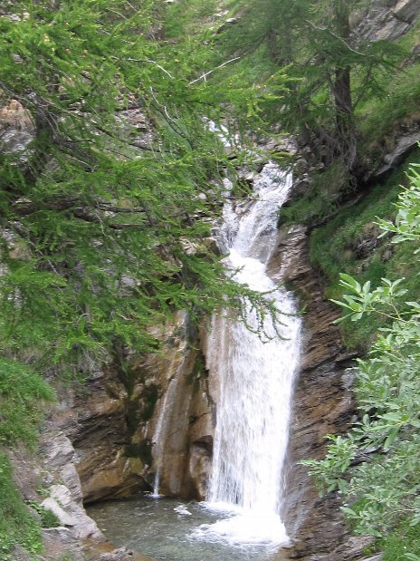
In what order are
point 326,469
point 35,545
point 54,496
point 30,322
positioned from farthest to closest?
1. point 54,496
2. point 35,545
3. point 30,322
4. point 326,469

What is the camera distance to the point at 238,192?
7.73m

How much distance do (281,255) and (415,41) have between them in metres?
5.93

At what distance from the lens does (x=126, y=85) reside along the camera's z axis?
5.24 m

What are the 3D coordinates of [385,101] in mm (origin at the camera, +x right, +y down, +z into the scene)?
(3423, -3486, 14781)

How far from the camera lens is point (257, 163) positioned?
23.2 feet

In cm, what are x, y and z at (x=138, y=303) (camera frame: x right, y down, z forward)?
(-56, 18, 608)

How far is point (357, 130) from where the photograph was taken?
15266mm

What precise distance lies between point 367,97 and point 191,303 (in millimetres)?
9082

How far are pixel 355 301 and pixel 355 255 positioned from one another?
9.07 m

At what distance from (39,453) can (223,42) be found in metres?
8.47

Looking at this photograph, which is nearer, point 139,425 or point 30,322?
point 30,322

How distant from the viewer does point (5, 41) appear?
4.53 metres

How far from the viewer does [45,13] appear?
4.90m

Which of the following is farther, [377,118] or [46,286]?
[377,118]

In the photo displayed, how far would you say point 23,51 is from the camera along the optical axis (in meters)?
4.53

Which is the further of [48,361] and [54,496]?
[54,496]

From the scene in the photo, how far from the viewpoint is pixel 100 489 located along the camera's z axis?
1338cm

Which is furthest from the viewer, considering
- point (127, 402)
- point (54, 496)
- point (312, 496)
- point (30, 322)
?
point (127, 402)

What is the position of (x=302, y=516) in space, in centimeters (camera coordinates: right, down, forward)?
(142, 360, 1131)

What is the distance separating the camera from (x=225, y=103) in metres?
6.10

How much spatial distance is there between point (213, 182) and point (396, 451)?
10.5ft

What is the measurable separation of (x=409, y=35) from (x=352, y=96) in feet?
9.17
